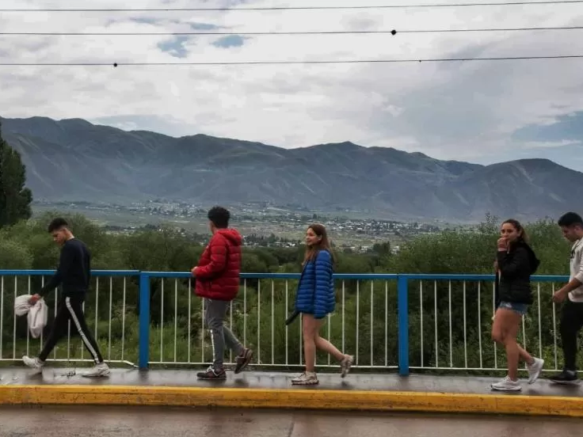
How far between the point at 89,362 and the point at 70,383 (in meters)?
1.17

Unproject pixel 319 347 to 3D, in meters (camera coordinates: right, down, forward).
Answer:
(0.29, 1.35, 7.06)

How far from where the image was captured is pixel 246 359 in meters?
6.97

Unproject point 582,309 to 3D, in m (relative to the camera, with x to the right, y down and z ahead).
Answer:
(2.85, 0.89, 6.74)

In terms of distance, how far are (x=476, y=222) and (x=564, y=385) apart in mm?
53915

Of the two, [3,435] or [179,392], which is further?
[179,392]

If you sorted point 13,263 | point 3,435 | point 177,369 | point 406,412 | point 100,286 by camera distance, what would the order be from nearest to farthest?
point 3,435
point 406,412
point 177,369
point 100,286
point 13,263

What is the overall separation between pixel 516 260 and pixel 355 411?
81.4 inches

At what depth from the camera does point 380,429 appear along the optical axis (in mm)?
5712

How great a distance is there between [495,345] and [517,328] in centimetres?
118

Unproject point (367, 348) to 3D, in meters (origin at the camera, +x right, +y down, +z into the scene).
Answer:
(1.56, 2.70, 14.01)

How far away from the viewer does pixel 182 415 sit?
6105 millimetres

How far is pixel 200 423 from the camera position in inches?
229

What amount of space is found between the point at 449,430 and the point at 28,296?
4.40m

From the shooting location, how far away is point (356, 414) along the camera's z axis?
20.4 feet

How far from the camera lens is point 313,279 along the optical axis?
668 cm

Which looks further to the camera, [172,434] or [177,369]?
[177,369]

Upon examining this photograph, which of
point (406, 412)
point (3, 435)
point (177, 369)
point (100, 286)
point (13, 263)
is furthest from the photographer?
point (13, 263)

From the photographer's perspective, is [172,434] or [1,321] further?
[1,321]

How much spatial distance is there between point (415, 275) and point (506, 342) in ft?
3.65

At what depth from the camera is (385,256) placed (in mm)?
58496

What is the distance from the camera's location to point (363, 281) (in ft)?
26.4

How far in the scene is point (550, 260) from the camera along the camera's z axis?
44.4m
